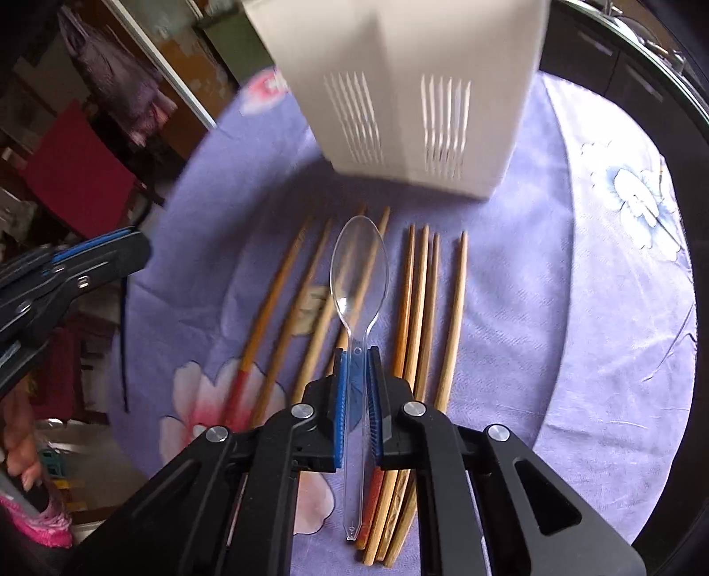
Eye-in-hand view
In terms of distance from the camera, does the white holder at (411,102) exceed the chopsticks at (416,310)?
Nope
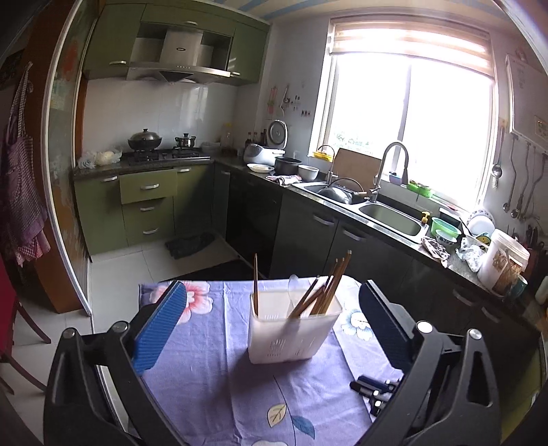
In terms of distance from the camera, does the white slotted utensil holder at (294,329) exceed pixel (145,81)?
Nope
